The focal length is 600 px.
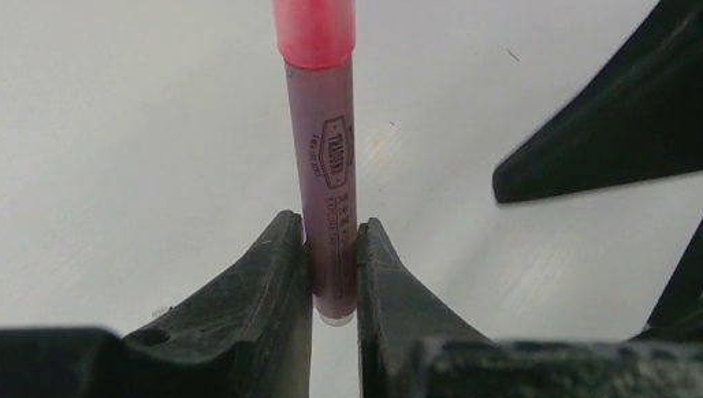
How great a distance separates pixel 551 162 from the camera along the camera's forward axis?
17.8 cm

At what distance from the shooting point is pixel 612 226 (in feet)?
1.563

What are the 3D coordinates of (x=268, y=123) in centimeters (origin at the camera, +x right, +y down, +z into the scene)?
(-6.2, -5.7, 44.1)

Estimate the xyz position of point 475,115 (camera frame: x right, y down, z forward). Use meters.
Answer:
(0.102, -0.069, 0.485)

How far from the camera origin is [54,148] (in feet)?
1.313

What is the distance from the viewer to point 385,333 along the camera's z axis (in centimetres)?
7.8

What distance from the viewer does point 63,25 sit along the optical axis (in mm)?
434

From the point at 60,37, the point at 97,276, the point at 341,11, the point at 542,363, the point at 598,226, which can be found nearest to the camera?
the point at 542,363

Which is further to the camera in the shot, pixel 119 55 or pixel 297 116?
pixel 119 55

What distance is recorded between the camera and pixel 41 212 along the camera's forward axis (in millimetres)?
385

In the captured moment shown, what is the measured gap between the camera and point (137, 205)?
399mm

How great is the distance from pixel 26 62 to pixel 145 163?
11.6 centimetres

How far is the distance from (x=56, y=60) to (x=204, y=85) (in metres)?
0.106

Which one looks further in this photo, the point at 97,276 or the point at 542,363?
the point at 97,276

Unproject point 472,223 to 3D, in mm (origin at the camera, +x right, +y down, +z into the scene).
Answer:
(91, 18, 449)

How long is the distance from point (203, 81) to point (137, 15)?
0.076m

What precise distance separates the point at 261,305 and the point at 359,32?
42.9 cm

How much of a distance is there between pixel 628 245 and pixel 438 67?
0.688 feet

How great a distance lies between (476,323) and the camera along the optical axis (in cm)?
42.3

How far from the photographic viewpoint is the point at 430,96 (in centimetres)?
48.1

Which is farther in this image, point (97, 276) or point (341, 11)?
point (97, 276)

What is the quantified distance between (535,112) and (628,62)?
346 millimetres

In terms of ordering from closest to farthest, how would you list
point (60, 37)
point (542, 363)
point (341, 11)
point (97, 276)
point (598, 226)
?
point (542, 363) < point (341, 11) < point (97, 276) < point (60, 37) < point (598, 226)
